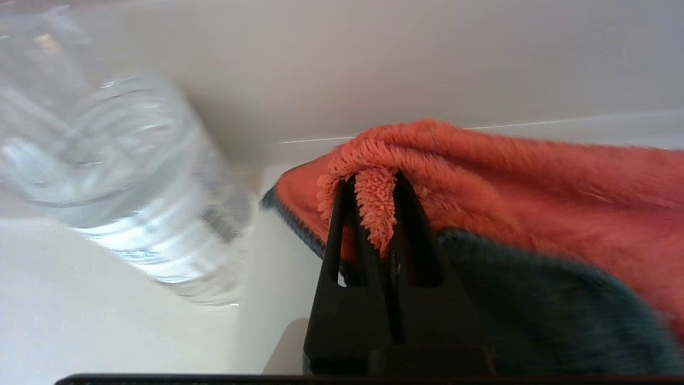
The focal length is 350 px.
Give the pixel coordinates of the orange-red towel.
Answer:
(507, 176)

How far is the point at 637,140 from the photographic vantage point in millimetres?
200
